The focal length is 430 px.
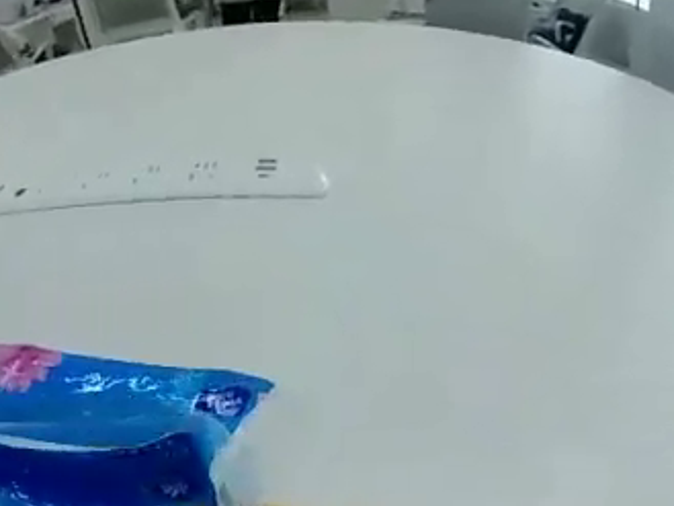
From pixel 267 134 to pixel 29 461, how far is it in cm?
28.0

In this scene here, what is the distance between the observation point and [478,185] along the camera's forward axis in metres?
0.275

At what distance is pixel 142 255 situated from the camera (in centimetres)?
21.4

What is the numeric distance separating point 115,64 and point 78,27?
3.007 meters

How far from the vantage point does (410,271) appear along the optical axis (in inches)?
8.20

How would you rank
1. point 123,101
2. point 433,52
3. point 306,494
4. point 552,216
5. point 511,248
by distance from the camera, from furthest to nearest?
point 433,52, point 123,101, point 552,216, point 511,248, point 306,494

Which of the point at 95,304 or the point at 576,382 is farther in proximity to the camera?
the point at 95,304

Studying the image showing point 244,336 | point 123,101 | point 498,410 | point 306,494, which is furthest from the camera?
point 123,101

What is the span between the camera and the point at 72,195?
266mm

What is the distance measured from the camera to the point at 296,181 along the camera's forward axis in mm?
269

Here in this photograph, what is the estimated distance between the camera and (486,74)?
0.492 m

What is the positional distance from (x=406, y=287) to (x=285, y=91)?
28.0 centimetres

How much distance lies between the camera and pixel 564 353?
17.4 centimetres

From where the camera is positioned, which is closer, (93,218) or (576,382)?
(576,382)

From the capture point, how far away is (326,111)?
362mm

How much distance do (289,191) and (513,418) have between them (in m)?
0.177

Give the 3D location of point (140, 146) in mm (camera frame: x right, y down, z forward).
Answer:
(-153, -92, 319)

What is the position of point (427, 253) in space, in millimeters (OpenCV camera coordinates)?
(46, -1, 220)

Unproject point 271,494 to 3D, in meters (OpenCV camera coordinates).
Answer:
(-0.019, 0.078, 0.123)

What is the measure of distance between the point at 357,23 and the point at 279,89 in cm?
39.6

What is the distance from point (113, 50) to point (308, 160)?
63.9 centimetres

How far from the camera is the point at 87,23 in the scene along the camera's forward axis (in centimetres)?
262.2
